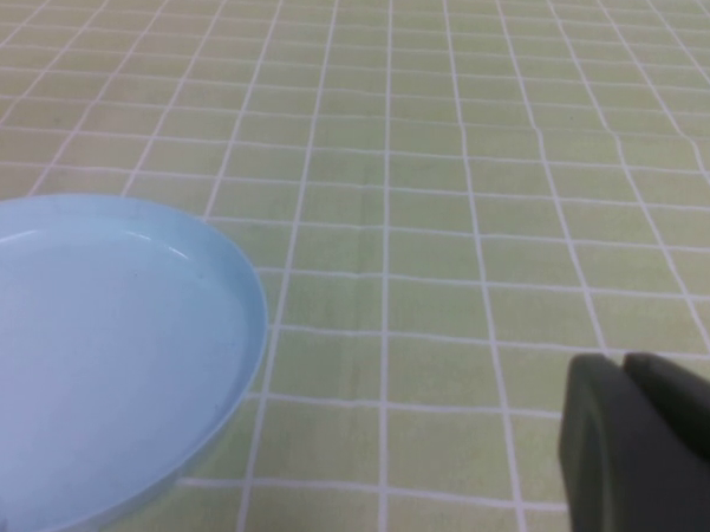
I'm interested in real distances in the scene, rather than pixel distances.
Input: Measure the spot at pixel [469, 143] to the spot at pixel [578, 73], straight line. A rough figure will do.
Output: 16 cm
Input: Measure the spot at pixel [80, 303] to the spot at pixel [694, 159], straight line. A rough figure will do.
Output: 39 cm
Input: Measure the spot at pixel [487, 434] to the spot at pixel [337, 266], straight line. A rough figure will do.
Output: 12 cm
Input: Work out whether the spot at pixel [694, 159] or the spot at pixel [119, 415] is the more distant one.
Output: the spot at pixel [694, 159]
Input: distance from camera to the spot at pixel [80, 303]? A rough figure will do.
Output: 34 cm
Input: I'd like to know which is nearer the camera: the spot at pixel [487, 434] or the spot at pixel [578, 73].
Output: the spot at pixel [487, 434]
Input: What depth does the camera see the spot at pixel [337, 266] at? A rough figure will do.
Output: 38 cm
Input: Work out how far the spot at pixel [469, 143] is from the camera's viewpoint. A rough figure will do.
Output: 49 cm
